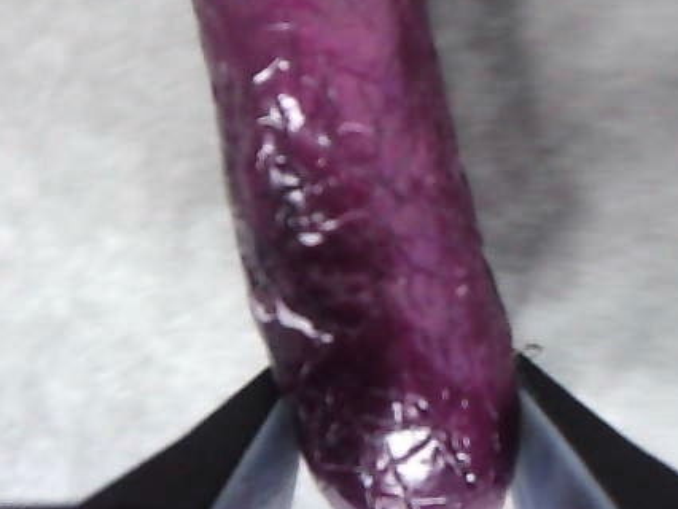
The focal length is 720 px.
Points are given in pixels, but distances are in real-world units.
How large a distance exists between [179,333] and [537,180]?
3.24 inches

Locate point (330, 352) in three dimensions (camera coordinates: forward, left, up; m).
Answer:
(0.096, 0.001, -0.013)

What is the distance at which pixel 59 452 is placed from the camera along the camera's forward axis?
179mm

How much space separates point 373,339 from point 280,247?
0.056ft

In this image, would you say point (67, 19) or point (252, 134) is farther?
point (67, 19)

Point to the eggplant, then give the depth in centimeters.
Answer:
[354,202], 9.1 centimeters

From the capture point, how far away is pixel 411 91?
0.296 ft

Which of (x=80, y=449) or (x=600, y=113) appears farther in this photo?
(x=80, y=449)

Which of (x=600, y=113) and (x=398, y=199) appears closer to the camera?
(x=398, y=199)

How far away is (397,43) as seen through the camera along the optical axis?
89 mm

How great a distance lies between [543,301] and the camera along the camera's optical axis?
13.4cm

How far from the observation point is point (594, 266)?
0.130 meters

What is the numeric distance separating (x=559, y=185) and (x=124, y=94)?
0.277 ft

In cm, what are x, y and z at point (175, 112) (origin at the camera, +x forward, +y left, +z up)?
(14.1, 3.1, 2.7)

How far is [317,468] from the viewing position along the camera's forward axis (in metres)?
0.090

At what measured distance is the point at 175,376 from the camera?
0.163m

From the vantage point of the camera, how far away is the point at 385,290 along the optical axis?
9.2 cm

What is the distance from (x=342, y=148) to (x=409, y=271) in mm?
18
